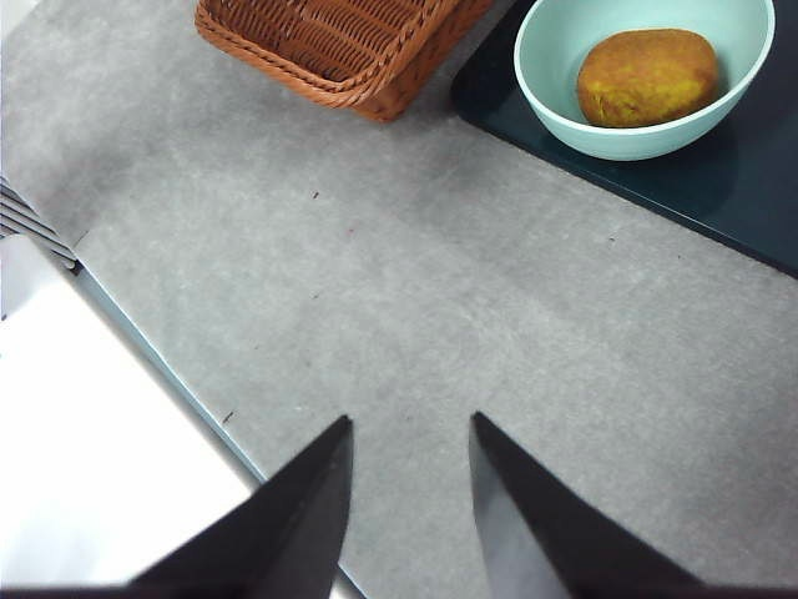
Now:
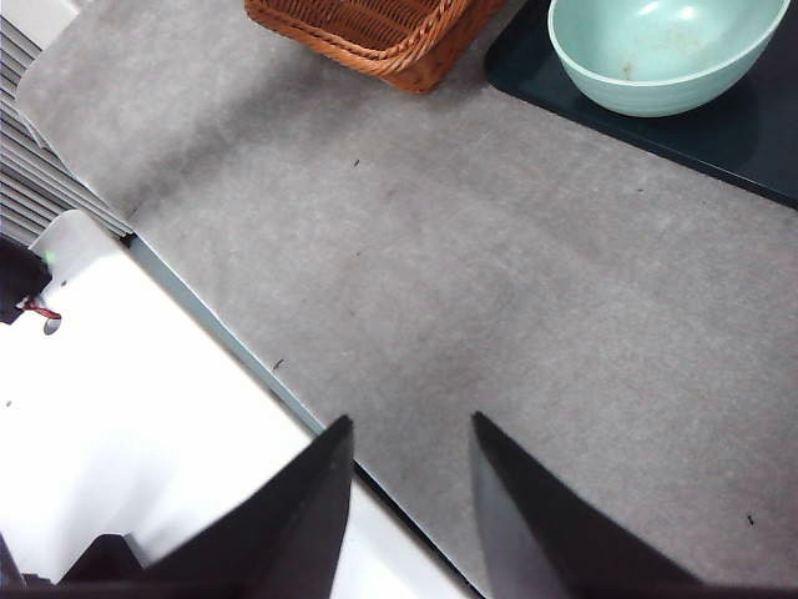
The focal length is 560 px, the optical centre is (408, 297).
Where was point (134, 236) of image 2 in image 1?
[80, 267]
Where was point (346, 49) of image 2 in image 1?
[300, 78]
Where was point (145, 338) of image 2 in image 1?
[88, 382]
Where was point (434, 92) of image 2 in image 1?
[398, 121]
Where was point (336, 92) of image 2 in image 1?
[295, 116]
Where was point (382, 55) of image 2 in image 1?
[338, 87]
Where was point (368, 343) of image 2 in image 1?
[324, 398]
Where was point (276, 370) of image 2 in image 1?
[225, 423]
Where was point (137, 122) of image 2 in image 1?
[85, 140]
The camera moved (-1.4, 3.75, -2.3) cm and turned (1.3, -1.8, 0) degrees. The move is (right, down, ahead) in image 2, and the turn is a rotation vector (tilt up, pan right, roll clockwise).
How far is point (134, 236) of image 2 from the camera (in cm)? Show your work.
Same point in image 1: (80, 267)
Lens distortion: small
Corrected for the turn = (80, 267) rotated by (-1.3, 1.8, 0) degrees = (104, 280)
Parallax in y = 280 − 236 = 44 px
Pixels from centre = 280 − 297 = -17 px
Depth = (focal length × move down − pixels from centre × move ahead) ÷ parallax = (560 × 3.75 − (-17) × (-2.3)) ÷ 44 = (2100 − 39.1) ÷ 44 = 2060.9 ÷ 44 = 46.8 cm
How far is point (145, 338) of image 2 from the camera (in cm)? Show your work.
Same point in image 1: (88, 382)
Lens distortion: small
Corrected for the turn = (88, 382) rotated by (-1.3, 1.8, 0) degrees = (110, 393)
Parallax in y = 393 − 338 = 55 px
Pixels from centre = 393 − 297 = 96 px
Depth = (focal length × move down − pixels from centre × move ahead) ÷ parallax = (560 × 3.75 − 96 × (-2.3)) ÷ 55 = (2100 − (-220.8)) ÷ 55 = 2320.8 ÷ 55 = 42.2 cm
